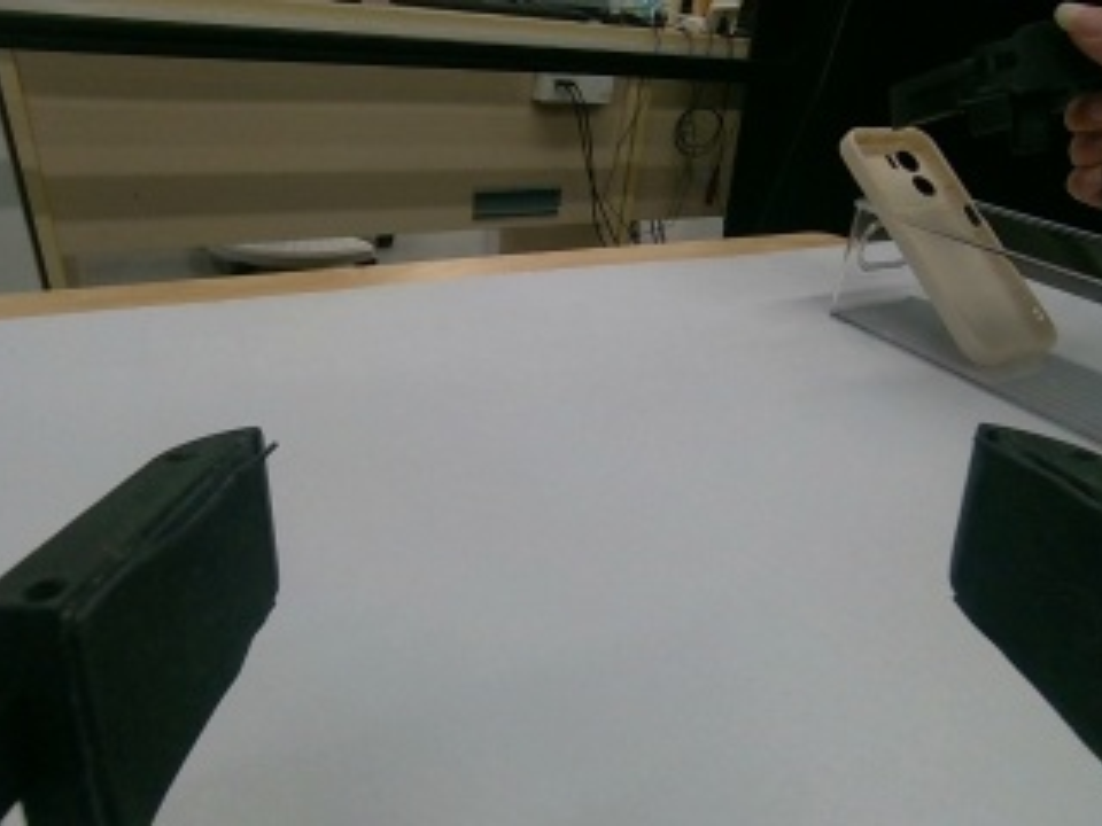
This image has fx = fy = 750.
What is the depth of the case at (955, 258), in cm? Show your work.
Real span ≈ 17.4 cm
Edges: (868, 127), (1022, 359)
Span in the image = √((1022 − 868)² + (359 − 127)²) = 278 px
Distance from the camera = focal length × real span / span in the image = 750 × 17.4 / 278 = 46.9 cm
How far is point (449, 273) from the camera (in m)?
0.543
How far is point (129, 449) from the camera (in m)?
0.286
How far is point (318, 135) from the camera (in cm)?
138.4
